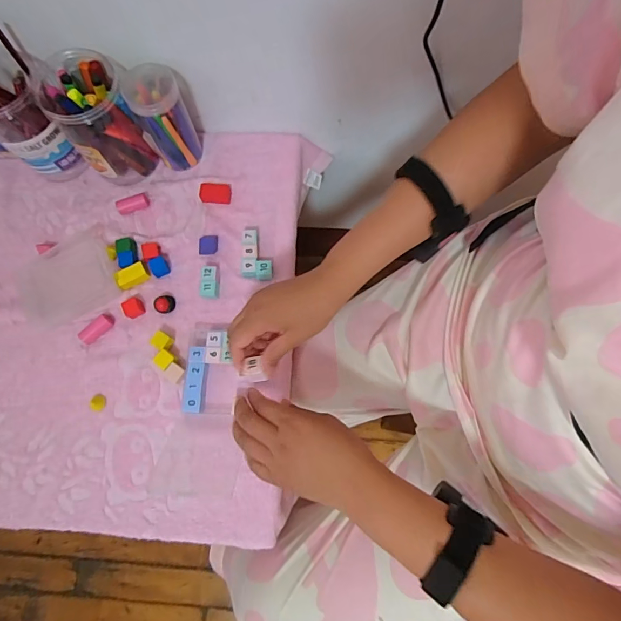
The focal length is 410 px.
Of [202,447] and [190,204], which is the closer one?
[202,447]

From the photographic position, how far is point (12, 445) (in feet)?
1.755

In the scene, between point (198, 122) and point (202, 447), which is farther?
point (198, 122)

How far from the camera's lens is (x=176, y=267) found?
58.1cm

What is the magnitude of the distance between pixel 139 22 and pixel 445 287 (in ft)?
1.536

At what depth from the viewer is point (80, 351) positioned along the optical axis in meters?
0.555

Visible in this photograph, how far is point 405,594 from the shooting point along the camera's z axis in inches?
17.77

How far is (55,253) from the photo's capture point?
572 mm

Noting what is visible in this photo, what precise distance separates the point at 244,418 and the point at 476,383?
0.234m

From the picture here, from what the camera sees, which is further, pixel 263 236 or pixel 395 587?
pixel 263 236

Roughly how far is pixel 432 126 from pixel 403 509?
51.5 cm

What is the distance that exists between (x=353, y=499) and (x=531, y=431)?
0.525 ft

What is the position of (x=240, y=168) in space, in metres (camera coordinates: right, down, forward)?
(-0.107, -0.217, 0.623)

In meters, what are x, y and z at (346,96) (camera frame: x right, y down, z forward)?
(0.050, -0.293, 0.559)

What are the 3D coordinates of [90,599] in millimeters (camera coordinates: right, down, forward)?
(-523, 686, 972)

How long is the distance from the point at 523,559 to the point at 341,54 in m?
0.551

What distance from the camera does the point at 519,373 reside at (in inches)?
13.39

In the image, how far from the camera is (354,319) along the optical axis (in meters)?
0.530

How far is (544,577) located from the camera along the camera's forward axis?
0.295 m

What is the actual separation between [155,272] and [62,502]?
31.3 cm

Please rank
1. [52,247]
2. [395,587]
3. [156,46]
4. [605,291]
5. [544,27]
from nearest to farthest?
[605,291] < [544,27] < [395,587] < [156,46] < [52,247]

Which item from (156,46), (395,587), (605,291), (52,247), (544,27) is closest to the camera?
(605,291)

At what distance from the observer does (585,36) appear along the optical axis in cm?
26.2
